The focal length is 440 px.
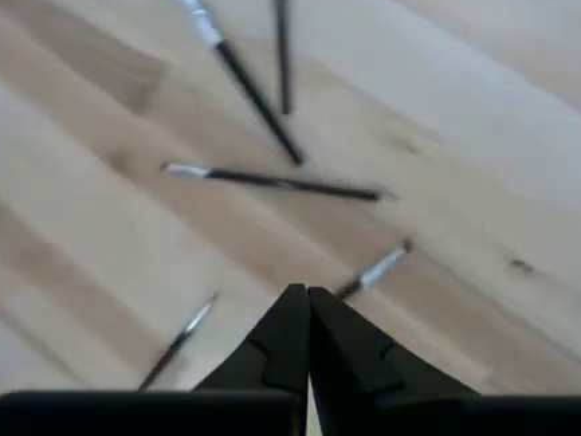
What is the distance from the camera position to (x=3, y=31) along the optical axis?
1.003 ft

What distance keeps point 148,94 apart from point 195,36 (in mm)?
49

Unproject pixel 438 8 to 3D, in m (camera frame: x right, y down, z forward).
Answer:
(0.071, -0.102, 0.218)

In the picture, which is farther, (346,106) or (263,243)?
(263,243)

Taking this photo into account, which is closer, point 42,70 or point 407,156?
point 407,156

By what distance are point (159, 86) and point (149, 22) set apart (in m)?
0.039

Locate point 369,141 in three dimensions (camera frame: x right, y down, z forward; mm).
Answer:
(43, -41, 241)

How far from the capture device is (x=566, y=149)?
0.700 ft

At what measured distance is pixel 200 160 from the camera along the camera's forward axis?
0.276 metres

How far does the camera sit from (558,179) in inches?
8.54

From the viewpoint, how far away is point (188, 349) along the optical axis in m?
0.312

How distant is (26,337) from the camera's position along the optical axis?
14.53 inches

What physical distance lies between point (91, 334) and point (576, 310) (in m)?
0.329

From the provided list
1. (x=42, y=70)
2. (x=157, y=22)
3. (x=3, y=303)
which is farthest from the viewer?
(x=3, y=303)

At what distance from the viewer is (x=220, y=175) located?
27.4 cm

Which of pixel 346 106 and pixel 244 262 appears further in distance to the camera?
pixel 244 262

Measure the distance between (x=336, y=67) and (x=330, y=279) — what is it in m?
0.121

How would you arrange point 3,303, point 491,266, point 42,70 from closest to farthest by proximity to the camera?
1. point 491,266
2. point 42,70
3. point 3,303

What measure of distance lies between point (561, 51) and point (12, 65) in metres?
0.343

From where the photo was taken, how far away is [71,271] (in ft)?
1.096

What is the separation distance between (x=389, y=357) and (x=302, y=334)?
0.016 meters

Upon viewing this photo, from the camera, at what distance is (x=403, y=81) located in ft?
0.754

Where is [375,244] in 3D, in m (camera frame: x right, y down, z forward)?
(0.048, 0.015, 0.252)
